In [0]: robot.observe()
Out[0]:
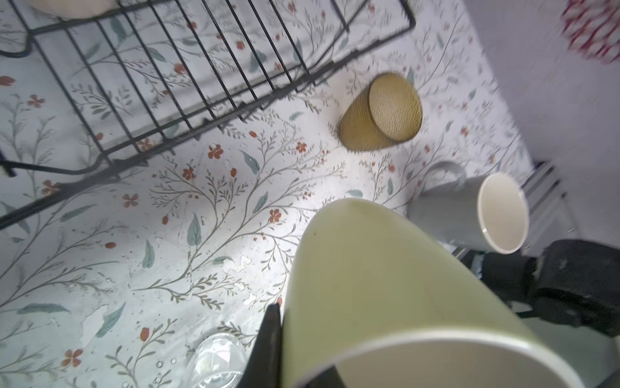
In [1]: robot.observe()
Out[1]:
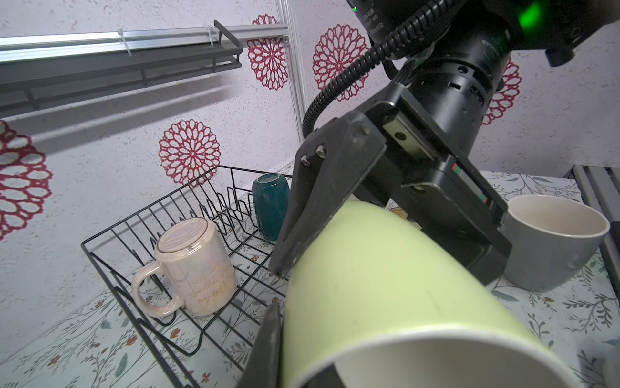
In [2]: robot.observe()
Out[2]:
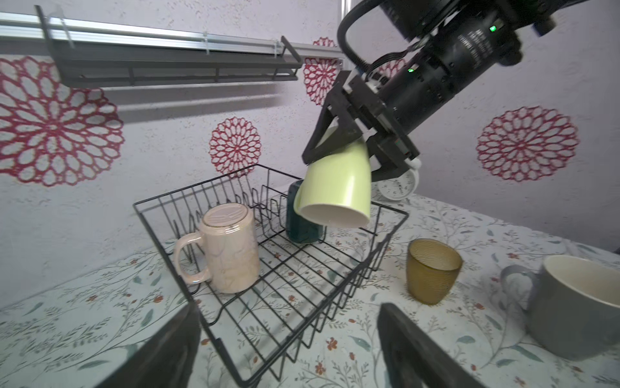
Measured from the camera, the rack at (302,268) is 43.6 cm away.
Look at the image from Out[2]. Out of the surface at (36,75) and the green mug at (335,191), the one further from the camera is the surface at (36,75).
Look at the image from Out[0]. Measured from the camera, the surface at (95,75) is 21.4 cm away.
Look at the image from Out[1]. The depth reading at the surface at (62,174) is 41.6 cm.
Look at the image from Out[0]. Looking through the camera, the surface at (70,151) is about 20.2 cm away.
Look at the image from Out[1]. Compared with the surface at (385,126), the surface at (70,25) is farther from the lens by 28.5 cm.
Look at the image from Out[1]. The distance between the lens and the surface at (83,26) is 40.7 cm.
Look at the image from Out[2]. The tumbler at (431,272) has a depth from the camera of 31.5 cm.
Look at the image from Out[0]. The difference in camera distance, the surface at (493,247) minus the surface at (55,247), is 3.1 cm.
